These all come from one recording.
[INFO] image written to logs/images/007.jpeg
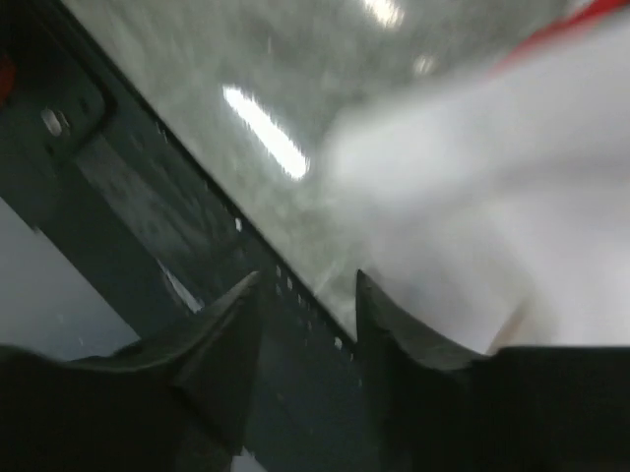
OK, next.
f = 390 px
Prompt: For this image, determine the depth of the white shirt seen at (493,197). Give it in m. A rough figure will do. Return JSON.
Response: {"answer_m": 0.23}

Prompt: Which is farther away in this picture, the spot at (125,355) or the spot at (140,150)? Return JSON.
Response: {"answer": "spot at (140,150)"}

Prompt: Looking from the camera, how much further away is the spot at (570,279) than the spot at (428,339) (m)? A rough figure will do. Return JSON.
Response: {"answer_m": 0.15}

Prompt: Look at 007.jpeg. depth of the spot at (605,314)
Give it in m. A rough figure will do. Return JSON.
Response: {"answer_m": 0.23}

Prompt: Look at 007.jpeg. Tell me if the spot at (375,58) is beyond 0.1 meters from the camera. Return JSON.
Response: {"answer": true}

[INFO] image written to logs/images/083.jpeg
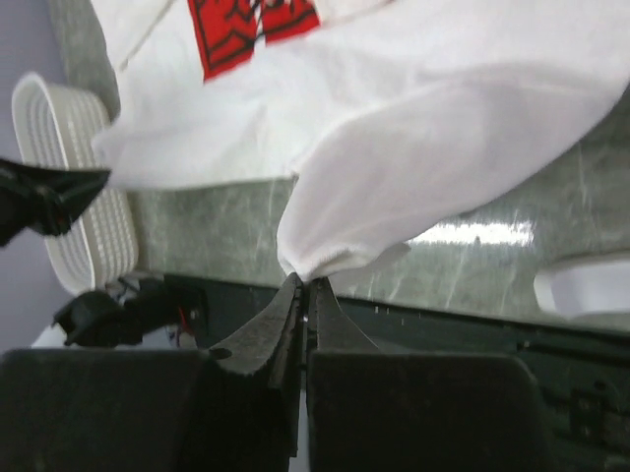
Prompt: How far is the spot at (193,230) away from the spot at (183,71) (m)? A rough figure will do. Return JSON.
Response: {"answer_m": 0.20}

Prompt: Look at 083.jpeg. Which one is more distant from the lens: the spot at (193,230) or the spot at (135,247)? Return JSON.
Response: {"answer": "spot at (135,247)"}

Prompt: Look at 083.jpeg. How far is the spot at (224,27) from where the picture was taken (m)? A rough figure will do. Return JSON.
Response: {"answer_m": 0.39}

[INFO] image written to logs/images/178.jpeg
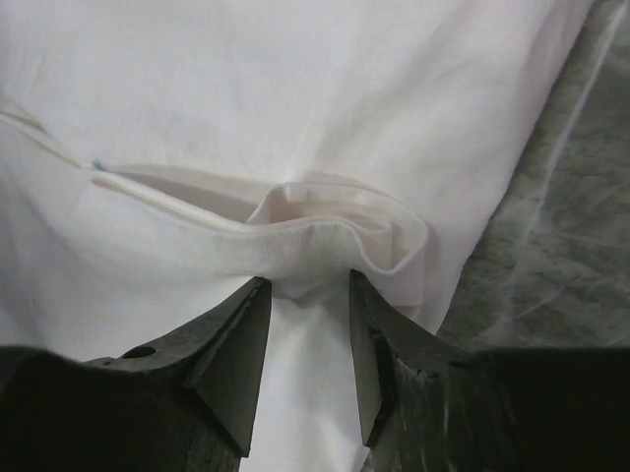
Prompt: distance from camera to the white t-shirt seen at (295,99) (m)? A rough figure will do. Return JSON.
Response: {"answer_m": 0.14}

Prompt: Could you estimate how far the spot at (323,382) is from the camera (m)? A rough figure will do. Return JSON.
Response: {"answer_m": 0.16}

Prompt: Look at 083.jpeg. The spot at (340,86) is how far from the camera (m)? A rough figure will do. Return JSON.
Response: {"answer_m": 0.32}

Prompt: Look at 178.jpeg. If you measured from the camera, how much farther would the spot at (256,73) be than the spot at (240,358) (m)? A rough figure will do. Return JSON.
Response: {"answer_m": 0.04}

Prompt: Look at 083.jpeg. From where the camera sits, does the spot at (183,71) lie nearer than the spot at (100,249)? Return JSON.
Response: {"answer": true}

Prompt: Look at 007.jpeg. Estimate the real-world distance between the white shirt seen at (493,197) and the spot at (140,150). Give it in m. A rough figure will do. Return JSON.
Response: {"answer_m": 0.23}

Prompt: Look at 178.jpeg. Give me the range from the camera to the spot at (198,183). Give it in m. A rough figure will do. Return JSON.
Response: {"answer_m": 0.16}

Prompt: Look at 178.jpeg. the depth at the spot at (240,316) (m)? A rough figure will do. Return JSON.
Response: {"answer_m": 0.10}

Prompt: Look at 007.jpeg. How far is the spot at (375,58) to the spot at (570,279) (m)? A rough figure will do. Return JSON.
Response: {"answer_m": 0.18}

